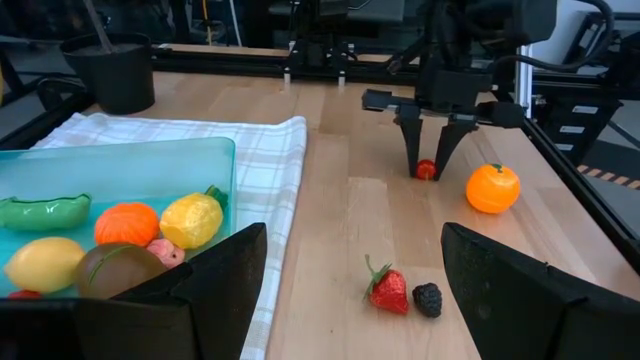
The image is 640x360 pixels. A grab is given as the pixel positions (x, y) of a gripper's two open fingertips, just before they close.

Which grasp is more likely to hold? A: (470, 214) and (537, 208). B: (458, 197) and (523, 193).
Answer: B

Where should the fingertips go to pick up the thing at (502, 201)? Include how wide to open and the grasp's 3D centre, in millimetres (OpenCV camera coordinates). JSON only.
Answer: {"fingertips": [[457, 183], [524, 206]], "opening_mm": 73, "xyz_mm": [188, 12, 364]}

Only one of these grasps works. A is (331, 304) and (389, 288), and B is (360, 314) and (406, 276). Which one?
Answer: B

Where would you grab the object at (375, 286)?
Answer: [[356, 299], [413, 291]]

